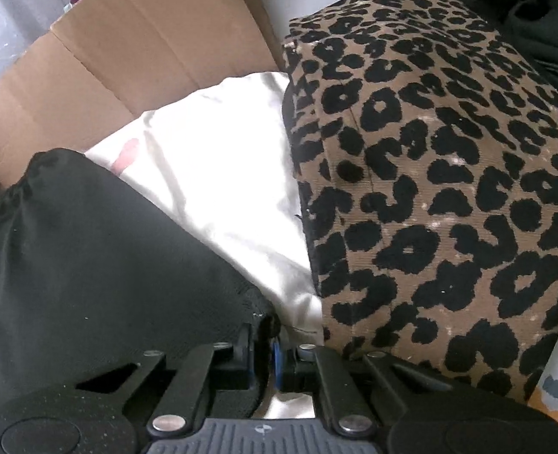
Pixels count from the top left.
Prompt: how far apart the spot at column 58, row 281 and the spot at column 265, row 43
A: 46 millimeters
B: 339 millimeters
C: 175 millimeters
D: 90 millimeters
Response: B

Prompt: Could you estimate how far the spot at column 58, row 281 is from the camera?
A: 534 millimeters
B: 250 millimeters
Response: B

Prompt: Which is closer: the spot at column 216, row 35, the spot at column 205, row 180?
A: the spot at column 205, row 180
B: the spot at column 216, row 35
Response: A

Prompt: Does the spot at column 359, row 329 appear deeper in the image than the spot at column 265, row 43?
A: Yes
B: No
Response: B

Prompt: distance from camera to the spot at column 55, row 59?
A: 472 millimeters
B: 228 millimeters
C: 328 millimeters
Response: C

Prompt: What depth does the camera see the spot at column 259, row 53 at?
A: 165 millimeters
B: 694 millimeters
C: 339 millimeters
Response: C

